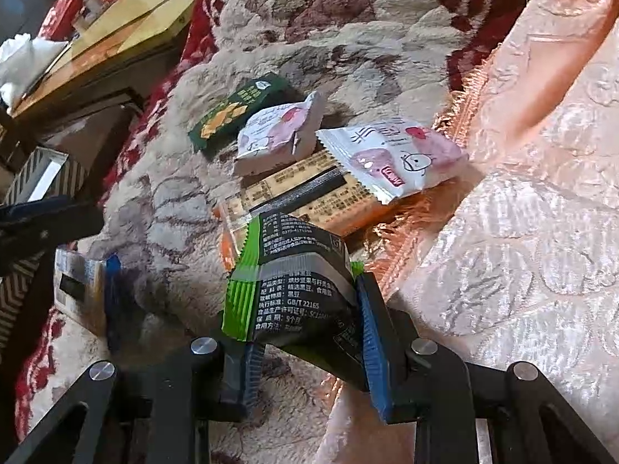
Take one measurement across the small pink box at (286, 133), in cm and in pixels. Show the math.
Actual size: about 6.2 cm
Endpoints: (237, 150), (322, 122)
Size in pixels = sqrt((322 - 237)^2 + (150 - 122)^2) = 89 px
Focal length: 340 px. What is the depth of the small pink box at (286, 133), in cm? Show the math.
Distance from the camera = focal length * actual size / size in pixels = 340 * 6.2 / 89 = 23.7 cm
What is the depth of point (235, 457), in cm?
14.6
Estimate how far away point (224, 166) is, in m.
0.260
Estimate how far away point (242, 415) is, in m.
0.067
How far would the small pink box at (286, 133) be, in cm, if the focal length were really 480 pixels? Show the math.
Distance from the camera = focal length * actual size / size in pixels = 480 * 6.2 / 89 = 33.4 cm
